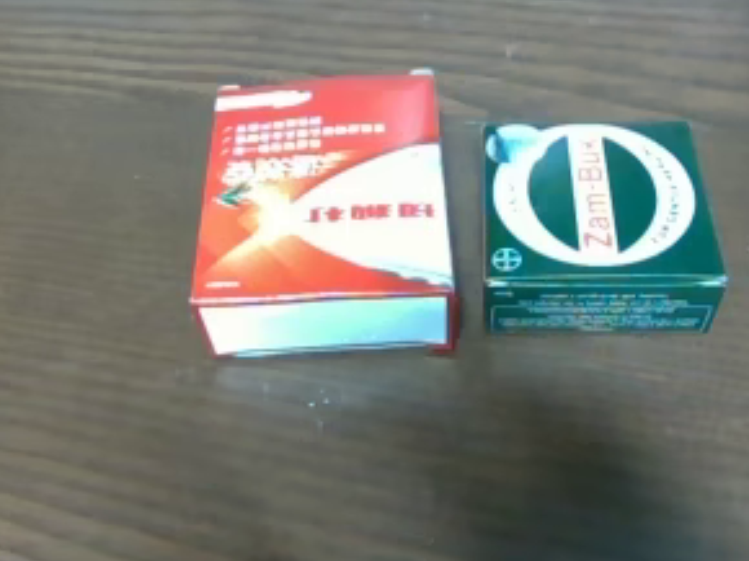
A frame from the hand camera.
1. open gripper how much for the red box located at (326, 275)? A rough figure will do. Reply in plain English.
From the image, the width of the red box located at (326, 275) is estimated at 0.07m.
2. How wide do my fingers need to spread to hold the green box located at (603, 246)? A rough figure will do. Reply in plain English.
Edge to edge, the green box located at (603, 246) spans 0.06m.
